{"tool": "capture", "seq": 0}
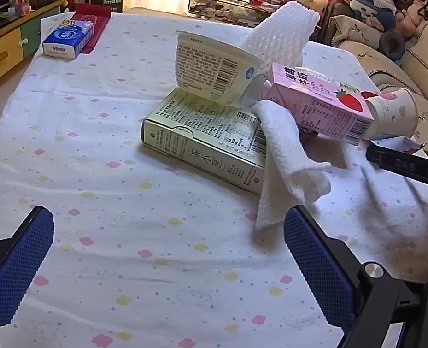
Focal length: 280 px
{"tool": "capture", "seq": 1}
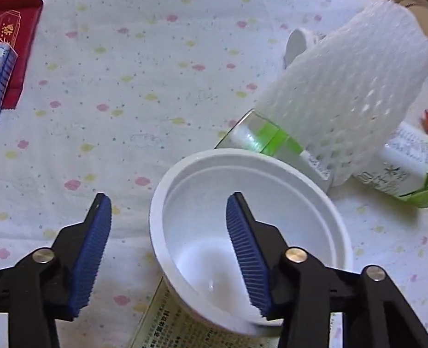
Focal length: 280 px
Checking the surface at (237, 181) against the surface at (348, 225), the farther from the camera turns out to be the surface at (348, 225).
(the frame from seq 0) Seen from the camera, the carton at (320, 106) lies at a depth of 25.9 cm.
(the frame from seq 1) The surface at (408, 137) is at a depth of 18.2 cm.
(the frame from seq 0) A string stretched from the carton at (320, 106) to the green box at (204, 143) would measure 12.3 cm.
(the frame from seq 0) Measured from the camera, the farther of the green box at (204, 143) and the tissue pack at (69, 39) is the tissue pack.
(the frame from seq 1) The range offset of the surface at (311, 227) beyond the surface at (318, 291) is 7.1 cm.
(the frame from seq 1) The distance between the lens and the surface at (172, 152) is 19.9 cm.
